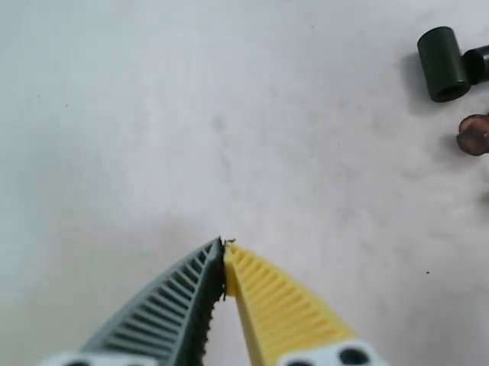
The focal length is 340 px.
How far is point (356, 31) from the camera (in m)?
0.190
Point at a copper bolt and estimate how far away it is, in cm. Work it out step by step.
Position in the image: (472, 137)
Edges: (472, 115), (472, 155)
Size in the image = 155 - 115 = 40 px
True size: about 1.9 cm
Distance from the camera = focal length * true size / size in the image = 340 * 1.9 / 40 = 16.1 cm
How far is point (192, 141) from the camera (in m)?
0.181
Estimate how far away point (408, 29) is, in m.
0.187
